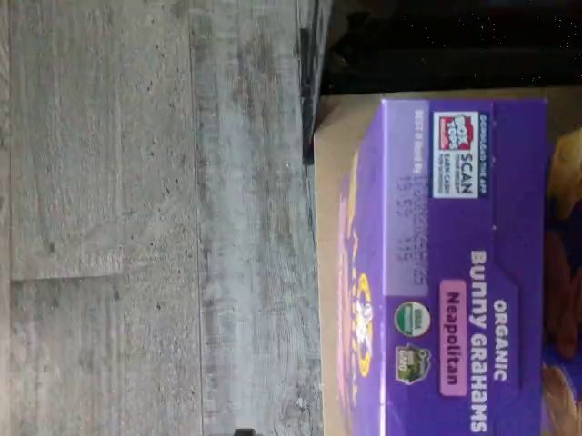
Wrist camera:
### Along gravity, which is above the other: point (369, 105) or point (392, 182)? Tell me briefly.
Of point (369, 105) and point (392, 182), point (392, 182) is higher.

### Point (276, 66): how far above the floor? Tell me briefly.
Measured up from the floor, point (276, 66) is at 0cm.

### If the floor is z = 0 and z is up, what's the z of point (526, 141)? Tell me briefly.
Point (526, 141) is 28cm above the floor.

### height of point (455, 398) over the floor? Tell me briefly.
Point (455, 398) is 27cm above the floor.

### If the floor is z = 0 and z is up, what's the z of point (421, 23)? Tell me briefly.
Relative to the floor, the height of point (421, 23) is 13cm.

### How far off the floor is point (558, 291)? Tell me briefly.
Point (558, 291) is 19cm above the floor.

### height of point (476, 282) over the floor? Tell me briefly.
Relative to the floor, the height of point (476, 282) is 28cm.

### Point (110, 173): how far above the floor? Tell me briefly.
Point (110, 173) is 0cm above the floor.

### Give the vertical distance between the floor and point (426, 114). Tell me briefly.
Point (426, 114) is 27cm above the floor.

